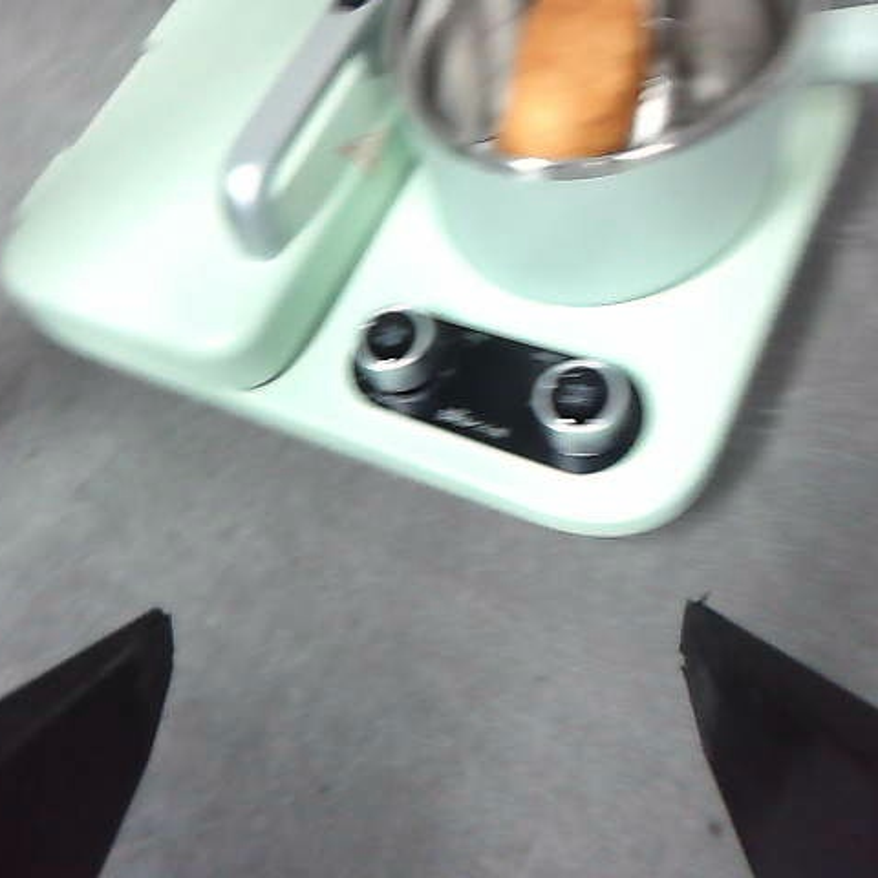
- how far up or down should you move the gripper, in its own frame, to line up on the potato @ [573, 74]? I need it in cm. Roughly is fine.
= up by 9
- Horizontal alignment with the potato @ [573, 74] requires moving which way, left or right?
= right
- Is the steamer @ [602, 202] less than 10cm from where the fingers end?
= No
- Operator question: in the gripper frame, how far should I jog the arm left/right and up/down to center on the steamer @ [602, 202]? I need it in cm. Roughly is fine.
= right by 6, then up by 4
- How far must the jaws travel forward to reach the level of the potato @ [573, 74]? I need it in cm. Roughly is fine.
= 23
